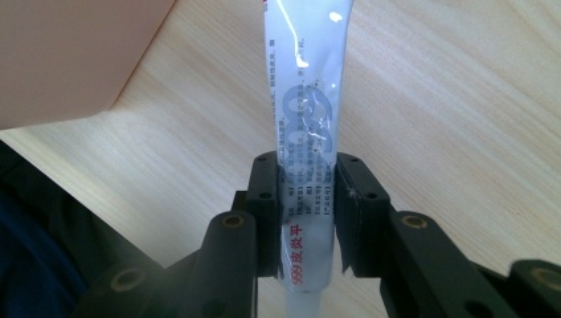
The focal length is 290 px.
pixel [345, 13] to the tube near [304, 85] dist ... 0.02 m
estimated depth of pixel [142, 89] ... 0.18 m
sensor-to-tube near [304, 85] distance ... 0.08 m
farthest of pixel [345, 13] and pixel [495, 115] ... pixel [495, 115]
